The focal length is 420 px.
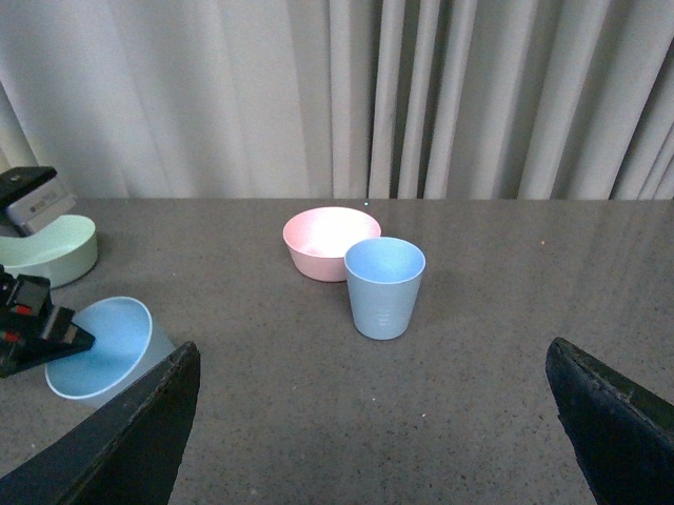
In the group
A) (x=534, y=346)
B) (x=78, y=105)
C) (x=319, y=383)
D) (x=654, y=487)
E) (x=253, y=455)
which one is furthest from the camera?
(x=78, y=105)

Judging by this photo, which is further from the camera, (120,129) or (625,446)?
(120,129)

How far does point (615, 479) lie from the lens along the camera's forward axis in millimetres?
79

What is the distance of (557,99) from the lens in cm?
60.4

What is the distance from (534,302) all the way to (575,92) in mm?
323

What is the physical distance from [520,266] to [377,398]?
284 millimetres

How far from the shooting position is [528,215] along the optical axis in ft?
2.14

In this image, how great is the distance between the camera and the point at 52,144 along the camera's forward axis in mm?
688

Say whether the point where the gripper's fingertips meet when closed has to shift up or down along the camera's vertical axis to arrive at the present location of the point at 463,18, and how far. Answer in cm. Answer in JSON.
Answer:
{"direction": "up", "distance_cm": 32.7}

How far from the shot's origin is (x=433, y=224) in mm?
630

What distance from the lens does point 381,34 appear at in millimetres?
545

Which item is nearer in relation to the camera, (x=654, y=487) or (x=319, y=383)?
(x=654, y=487)

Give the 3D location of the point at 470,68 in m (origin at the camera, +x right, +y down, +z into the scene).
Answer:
(0.185, -0.263, 0.581)

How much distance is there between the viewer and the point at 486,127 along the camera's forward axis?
64.1 cm

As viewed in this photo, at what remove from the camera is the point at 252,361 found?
0.41m

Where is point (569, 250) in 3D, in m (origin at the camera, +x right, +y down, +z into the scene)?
(0.314, -0.009, 0.565)

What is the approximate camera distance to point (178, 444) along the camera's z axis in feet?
0.29

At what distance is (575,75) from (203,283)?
0.57 meters

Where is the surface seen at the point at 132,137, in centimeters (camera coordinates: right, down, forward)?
(-32.9, -19.3, 66.9)

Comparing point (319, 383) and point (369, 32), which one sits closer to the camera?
point (319, 383)

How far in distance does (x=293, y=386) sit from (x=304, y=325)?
81mm

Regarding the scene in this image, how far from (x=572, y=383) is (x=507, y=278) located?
45.2cm

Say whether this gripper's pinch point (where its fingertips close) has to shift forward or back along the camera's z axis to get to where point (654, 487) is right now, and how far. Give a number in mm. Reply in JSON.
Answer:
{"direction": "back", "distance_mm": 30}

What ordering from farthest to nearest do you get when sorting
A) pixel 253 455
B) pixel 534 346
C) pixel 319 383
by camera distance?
1. pixel 534 346
2. pixel 319 383
3. pixel 253 455

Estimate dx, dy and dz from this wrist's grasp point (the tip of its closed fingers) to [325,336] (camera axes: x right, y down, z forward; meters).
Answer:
(-0.019, 0.059, 0.333)

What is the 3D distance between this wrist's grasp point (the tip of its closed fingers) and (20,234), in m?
0.27

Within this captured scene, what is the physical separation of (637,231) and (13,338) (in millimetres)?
739
